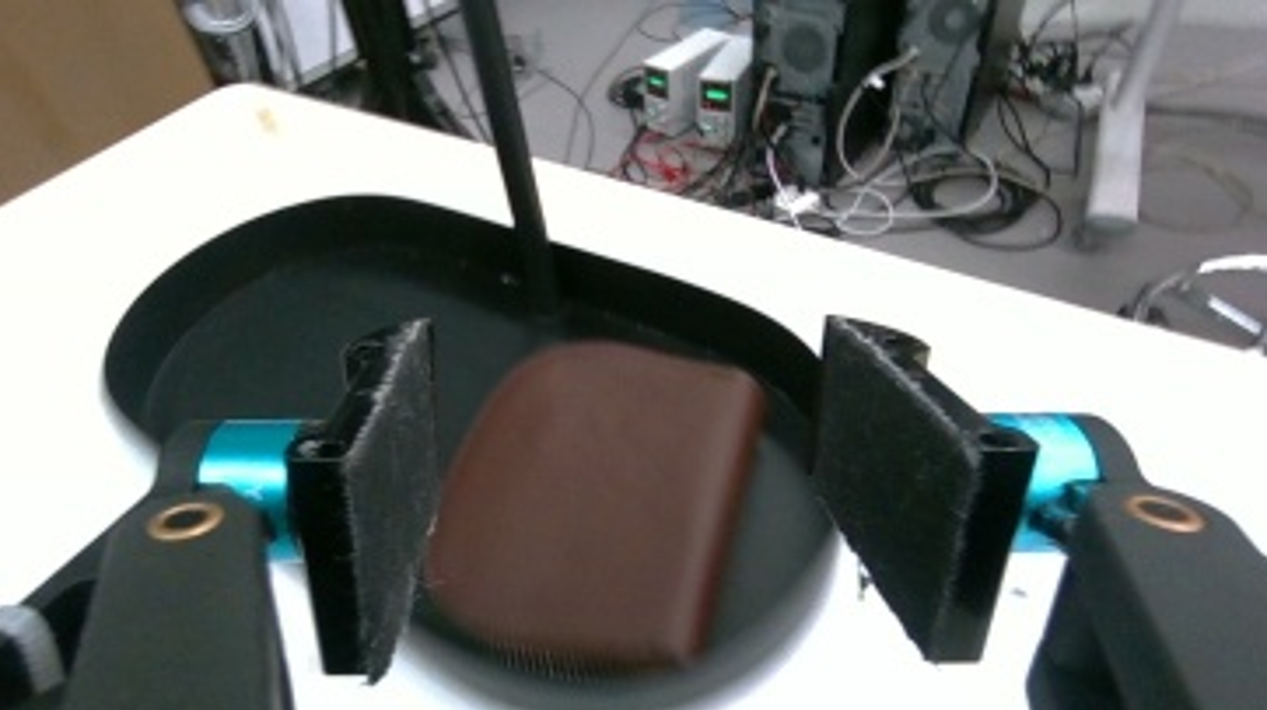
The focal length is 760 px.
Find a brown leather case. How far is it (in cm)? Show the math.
Position in the image: (596, 480)
Edges: (452, 466), (730, 538)
Apparent size = sqrt((730 - 452)^2 + (538 - 466)^2) = 287 px
Physical size: about 8.6 cm
Distance = focal length * physical size / apparent size = 760 * 8.6 / 287 = 22.8 cm
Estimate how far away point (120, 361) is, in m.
0.303
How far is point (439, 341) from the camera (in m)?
0.313
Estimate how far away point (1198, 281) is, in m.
1.100
